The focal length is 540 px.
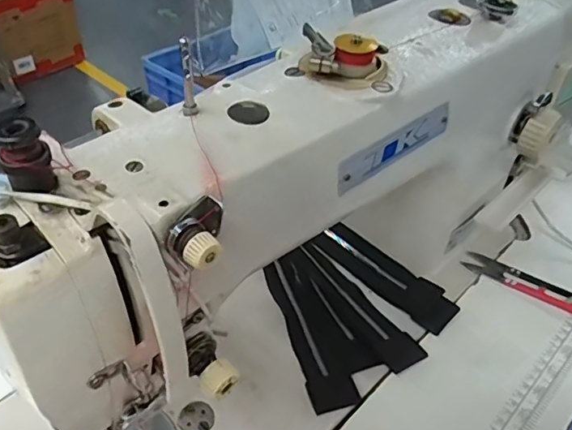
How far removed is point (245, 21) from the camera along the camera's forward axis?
65.4 cm

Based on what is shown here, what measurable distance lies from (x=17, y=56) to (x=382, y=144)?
2548mm

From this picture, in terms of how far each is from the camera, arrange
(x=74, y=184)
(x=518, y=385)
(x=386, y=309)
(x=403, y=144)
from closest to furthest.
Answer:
1. (x=74, y=184)
2. (x=403, y=144)
3. (x=518, y=385)
4. (x=386, y=309)

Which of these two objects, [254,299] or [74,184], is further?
[254,299]

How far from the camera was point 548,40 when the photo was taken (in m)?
0.431

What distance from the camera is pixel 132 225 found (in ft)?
0.700

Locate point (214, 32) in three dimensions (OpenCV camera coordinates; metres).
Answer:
(-0.087, -0.221, 0.641)

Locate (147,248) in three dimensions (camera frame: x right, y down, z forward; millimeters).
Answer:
(-57, 14, 218)

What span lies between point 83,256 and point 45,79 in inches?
96.14

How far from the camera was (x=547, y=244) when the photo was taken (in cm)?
53.3

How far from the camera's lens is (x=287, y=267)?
48.6 cm

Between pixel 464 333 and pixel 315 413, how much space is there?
0.146 m

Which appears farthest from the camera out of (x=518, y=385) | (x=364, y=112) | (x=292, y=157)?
(x=518, y=385)

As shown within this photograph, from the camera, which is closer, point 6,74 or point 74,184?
point 74,184

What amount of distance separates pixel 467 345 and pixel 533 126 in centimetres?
18.1

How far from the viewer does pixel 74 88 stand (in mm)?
2393

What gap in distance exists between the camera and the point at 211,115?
268 mm

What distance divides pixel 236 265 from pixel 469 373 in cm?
24.9

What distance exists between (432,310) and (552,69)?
0.726 feet

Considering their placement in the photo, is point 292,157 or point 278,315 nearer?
point 292,157

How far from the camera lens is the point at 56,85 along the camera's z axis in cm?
236.4

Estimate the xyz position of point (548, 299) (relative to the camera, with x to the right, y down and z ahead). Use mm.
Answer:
(224, 72, 473)

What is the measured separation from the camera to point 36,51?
8.001 feet
